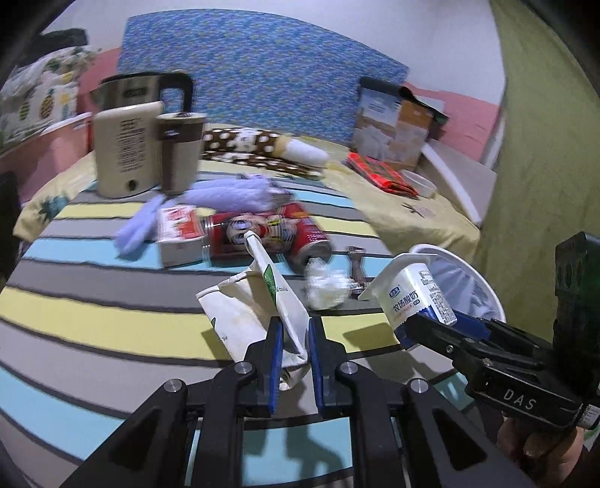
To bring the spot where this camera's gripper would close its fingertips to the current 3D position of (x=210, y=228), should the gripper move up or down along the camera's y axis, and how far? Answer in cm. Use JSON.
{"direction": "up", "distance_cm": 7.1}

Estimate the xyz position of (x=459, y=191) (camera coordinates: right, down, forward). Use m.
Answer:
(0.911, -0.403, 1.016)

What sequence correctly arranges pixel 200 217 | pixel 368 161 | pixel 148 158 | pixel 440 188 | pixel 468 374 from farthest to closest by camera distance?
pixel 440 188, pixel 368 161, pixel 148 158, pixel 200 217, pixel 468 374

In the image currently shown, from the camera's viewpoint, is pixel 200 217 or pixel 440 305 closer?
pixel 440 305

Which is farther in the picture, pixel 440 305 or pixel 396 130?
pixel 396 130

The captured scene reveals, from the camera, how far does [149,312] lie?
17.7 centimetres

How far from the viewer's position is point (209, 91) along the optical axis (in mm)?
1017

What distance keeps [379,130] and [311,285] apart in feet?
4.324

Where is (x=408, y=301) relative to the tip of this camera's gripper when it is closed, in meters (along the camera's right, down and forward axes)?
(0.080, -0.007, 0.020)

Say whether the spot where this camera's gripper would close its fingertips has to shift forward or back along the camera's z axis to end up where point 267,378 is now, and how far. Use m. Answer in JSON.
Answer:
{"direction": "back", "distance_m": 0.060}

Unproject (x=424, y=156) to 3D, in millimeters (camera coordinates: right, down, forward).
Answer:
(819, -686, 1216)

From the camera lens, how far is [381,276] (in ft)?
0.541

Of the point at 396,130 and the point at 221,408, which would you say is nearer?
the point at 221,408

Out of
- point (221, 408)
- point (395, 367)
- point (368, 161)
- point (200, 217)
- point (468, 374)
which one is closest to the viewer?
point (221, 408)

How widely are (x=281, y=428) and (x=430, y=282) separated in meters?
0.156

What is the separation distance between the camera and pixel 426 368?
0.663 ft

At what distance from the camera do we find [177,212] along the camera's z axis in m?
0.247

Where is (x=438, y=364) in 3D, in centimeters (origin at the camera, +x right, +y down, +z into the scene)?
(16.0, 11.6, 20.9)

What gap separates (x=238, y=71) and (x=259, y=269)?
145.2cm

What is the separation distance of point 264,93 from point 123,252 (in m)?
1.376

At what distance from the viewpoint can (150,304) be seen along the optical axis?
185mm

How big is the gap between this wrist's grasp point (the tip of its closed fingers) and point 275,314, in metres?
0.014

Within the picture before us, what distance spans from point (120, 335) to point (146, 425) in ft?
0.507

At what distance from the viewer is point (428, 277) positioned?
158mm

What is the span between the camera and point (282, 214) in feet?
0.930

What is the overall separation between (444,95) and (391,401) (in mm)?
1818

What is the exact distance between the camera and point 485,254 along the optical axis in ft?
2.831
